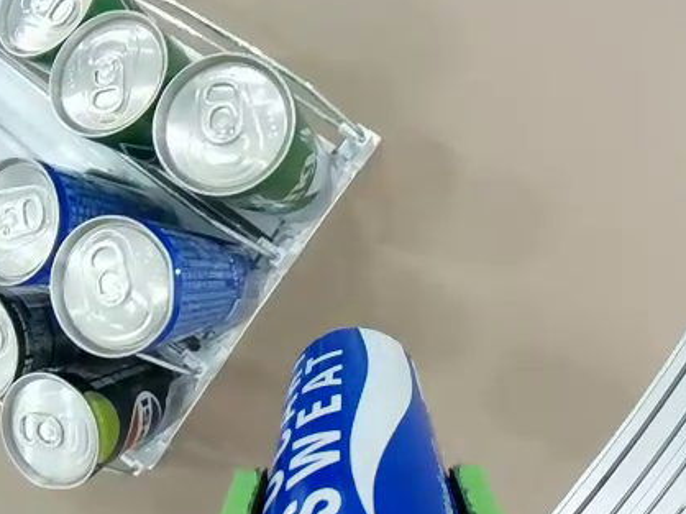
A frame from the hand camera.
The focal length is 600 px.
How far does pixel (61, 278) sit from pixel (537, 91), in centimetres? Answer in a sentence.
Pixel (537, 91) and pixel (61, 278) sit about 27.7 centimetres from each other.

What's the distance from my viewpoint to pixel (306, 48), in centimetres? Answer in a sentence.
Seen from the camera, pixel (306, 48) lies at a depth of 34.5 centimetres.

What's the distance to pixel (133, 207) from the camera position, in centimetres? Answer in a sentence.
The depth of pixel (133, 207) is 26.9 centimetres.

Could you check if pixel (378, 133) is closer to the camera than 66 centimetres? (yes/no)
Yes

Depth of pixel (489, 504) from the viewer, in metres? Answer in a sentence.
Seen from the camera, pixel (489, 504) lies at a depth of 0.123 metres.

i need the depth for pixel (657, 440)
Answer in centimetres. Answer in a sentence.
In this image, the depth of pixel (657, 440) is roughly 44.4 centimetres.

